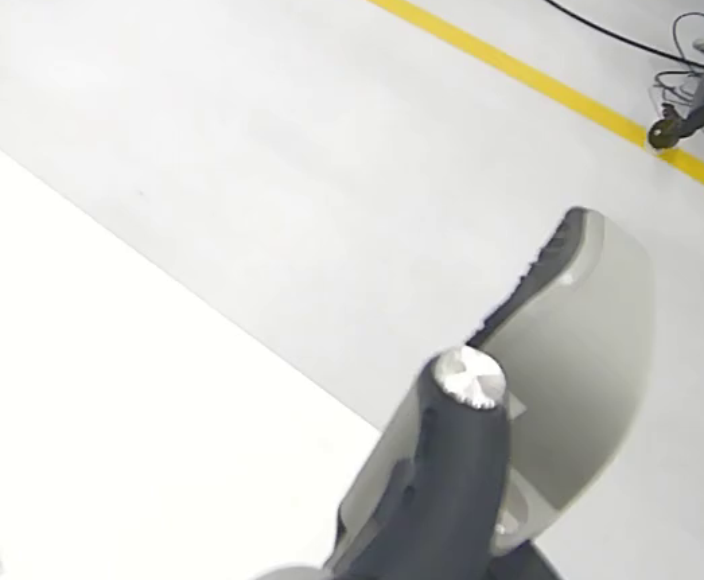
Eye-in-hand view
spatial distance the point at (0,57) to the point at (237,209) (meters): 0.60
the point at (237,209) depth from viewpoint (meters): 1.21
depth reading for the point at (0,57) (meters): 1.16
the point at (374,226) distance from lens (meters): 1.33
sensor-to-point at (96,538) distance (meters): 0.31
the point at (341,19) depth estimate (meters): 1.66
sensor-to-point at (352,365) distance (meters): 1.15
